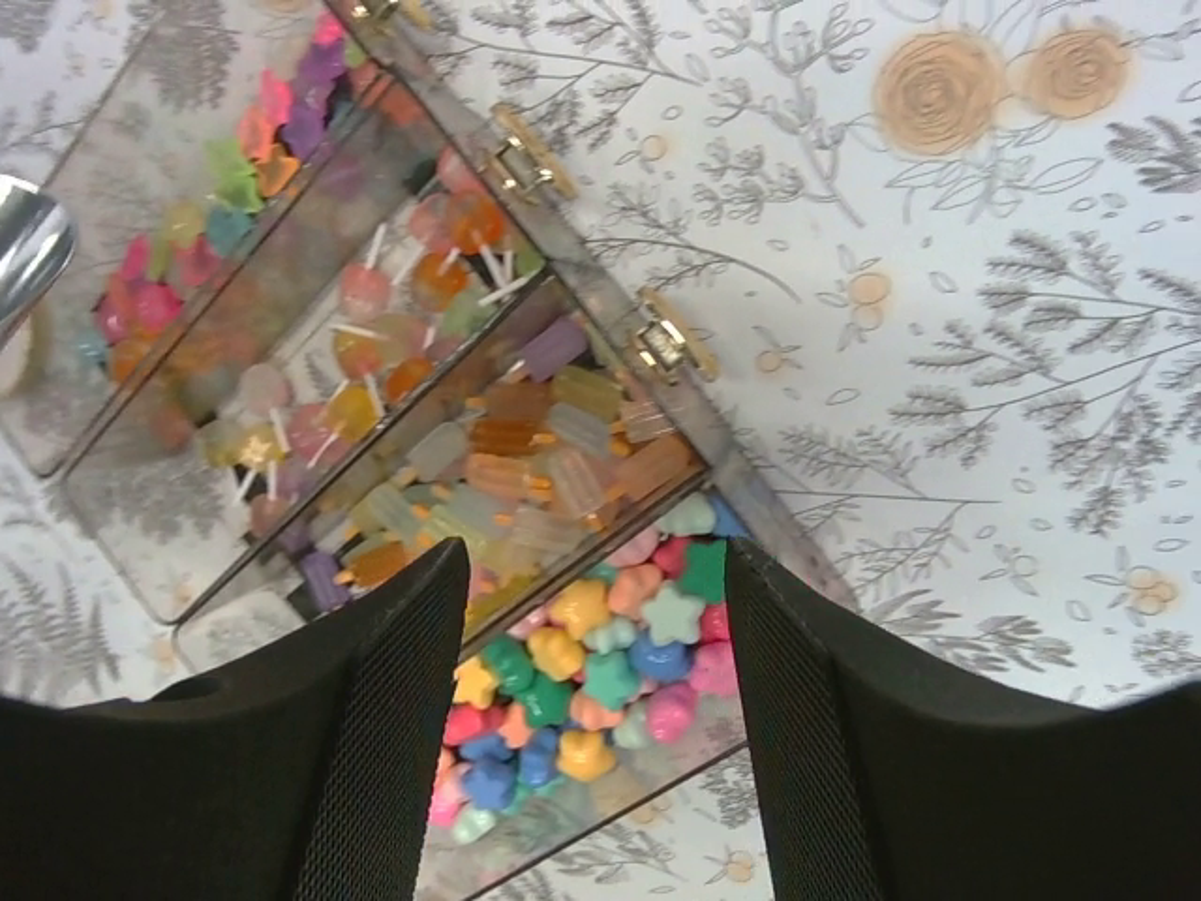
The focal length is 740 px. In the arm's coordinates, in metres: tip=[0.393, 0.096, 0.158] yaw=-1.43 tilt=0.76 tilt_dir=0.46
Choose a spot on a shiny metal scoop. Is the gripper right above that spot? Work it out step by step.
Shiny metal scoop: at (34, 224)
Going straight down, the gripper lands at: (675, 480)
Offset right in the picture: about -0.188 m
Offset up in the picture: about 0.077 m
Picture right, in the arm's axes = (cos(yaw), sin(yaw)) = (cos(-1.43), sin(-1.43)) = (0.140, -0.990)
Picture up, in the arm's axes = (-sin(yaw), cos(yaw)) = (0.990, 0.140)
Move = offset right * picture right + offset up * picture up = -0.188 * (0.140, -0.990) + 0.077 * (0.990, 0.140) = (0.050, 0.197) m
Target = tip + move = (0.393, 0.096) + (0.050, 0.197) = (0.443, 0.293) m
Distance to move = sqrt(0.050^2 + 0.197^2) = 0.203 m
Lined up (within 0.02 m)? 0.203 >= 0.02, so no
